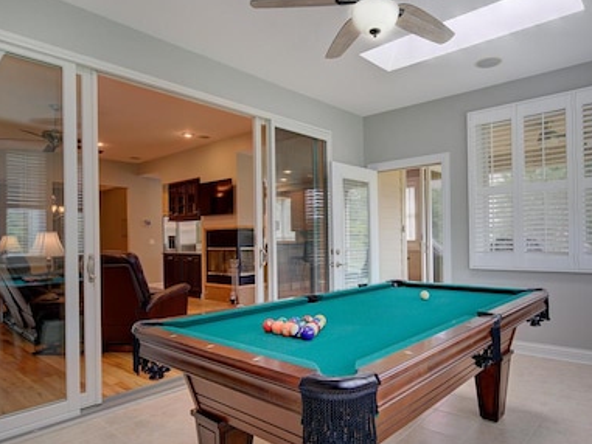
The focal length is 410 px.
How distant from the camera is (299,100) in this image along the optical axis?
14.5ft

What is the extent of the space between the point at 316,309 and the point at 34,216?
6.14ft

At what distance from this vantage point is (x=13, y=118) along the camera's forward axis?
271cm

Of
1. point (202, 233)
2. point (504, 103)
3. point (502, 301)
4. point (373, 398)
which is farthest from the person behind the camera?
point (202, 233)

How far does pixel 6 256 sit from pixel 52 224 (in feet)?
0.99

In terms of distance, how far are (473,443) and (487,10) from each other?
2992 millimetres

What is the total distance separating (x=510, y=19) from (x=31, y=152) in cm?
341

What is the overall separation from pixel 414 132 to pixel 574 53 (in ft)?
5.70

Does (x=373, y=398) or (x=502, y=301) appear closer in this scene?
(x=373, y=398)

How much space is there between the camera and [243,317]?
2.07 metres

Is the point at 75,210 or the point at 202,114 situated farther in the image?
the point at 202,114

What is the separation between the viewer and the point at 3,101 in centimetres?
267

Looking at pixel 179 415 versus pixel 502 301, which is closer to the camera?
pixel 502 301

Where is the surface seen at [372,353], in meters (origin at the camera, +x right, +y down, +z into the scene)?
(0.26, 0.45, 1.37)

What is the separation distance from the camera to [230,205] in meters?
7.08

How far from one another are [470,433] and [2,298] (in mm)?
2874

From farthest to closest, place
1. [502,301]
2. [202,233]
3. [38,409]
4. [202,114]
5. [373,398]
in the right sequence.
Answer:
[202,233]
[202,114]
[38,409]
[502,301]
[373,398]

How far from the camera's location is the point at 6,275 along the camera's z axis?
2.66m

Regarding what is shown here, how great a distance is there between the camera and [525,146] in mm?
3815

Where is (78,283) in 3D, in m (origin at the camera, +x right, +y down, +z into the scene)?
(-1.40, 0.41, 2.82)

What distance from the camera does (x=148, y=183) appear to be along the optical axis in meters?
9.25

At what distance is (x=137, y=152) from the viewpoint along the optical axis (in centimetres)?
799

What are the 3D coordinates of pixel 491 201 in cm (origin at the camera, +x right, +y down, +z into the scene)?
(200, -21, 404)
